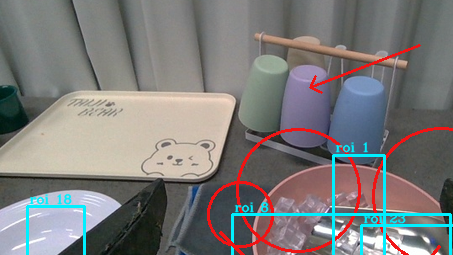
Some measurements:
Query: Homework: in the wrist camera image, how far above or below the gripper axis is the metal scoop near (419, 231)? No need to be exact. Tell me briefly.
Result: 0.18 m down.
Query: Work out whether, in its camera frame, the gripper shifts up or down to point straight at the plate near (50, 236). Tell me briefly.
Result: Needs to go down.
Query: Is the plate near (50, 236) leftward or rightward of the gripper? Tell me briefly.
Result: Easy: left.
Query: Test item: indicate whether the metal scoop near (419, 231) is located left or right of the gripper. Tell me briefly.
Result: Going by the photo, right.
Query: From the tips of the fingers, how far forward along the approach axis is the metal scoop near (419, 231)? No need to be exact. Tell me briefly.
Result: It's 0.14 m.
